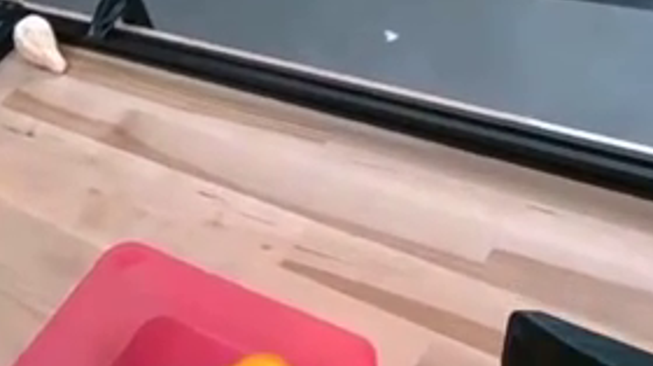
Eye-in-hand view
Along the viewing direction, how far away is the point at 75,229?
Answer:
I'd say 56.5cm.
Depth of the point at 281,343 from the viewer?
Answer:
Roughly 43.6cm from the viewpoint.
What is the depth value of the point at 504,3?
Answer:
Estimated at 217.2cm.
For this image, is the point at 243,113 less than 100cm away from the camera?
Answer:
yes
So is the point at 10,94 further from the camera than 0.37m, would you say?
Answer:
yes
